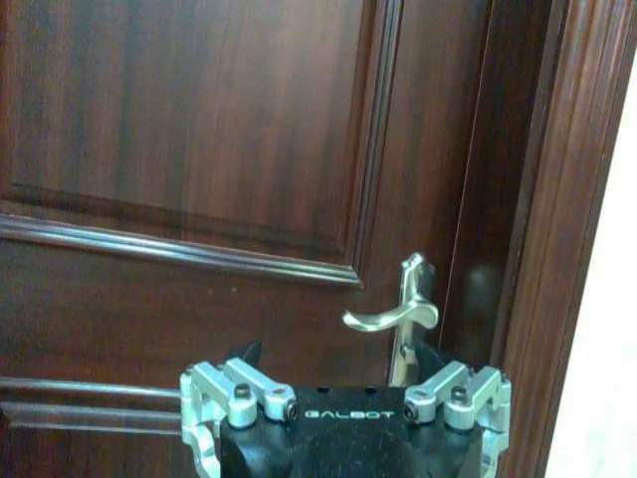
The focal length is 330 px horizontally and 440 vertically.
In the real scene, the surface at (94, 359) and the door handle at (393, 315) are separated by 14 inches, point to point.
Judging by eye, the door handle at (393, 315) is 15 inches from the camera.
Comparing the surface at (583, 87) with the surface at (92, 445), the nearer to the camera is the surface at (583, 87).
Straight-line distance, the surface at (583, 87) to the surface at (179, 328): 18 inches.
